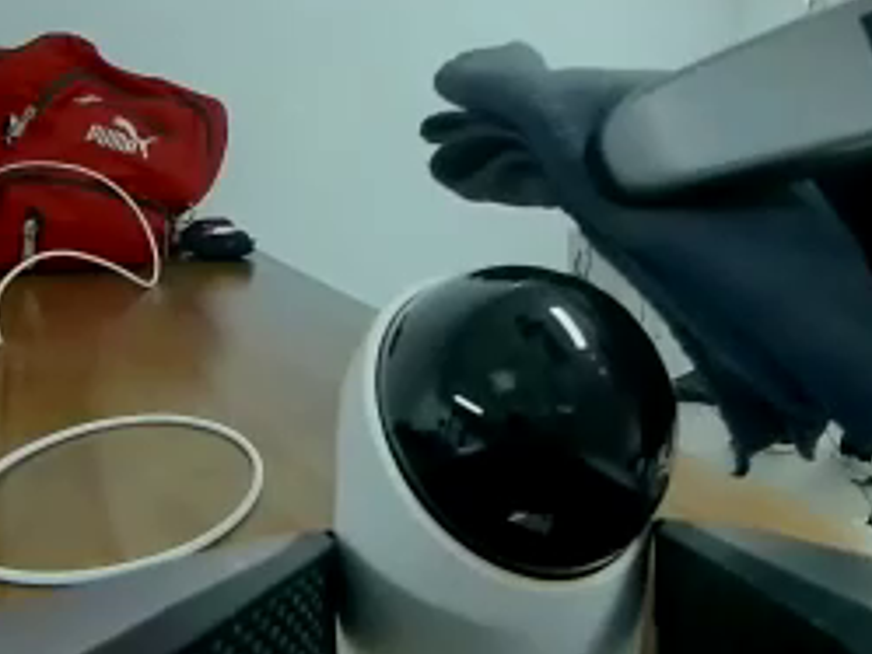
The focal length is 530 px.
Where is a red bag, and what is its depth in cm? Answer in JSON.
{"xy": [33, 106], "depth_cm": 48.5}
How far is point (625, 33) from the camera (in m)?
1.509
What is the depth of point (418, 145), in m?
1.109
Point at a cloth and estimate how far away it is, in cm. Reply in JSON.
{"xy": [765, 288], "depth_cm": 10.0}
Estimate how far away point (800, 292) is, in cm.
9.8
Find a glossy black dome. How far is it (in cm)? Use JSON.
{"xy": [523, 393], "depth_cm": 7.5}
